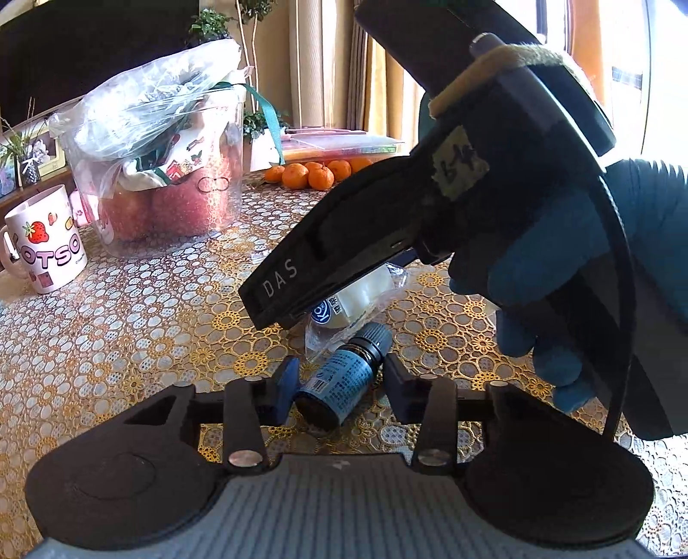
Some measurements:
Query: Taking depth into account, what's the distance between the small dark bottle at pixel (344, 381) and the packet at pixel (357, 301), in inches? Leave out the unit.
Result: 2.1
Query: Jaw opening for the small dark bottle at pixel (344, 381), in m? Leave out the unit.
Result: 0.022
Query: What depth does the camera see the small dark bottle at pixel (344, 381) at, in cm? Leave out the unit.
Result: 12.7
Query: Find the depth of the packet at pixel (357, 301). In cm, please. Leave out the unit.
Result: 16.9
